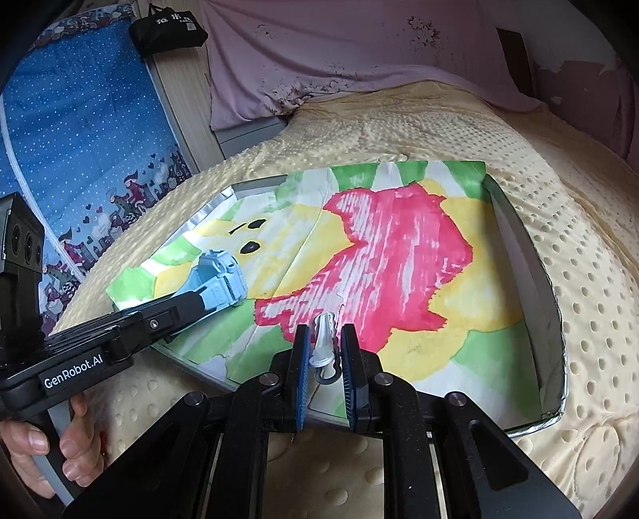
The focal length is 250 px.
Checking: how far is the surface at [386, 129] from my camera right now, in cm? 48.9 cm.
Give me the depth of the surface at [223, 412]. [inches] 2.6 in.
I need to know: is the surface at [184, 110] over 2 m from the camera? No.
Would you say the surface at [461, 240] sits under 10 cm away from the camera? No.
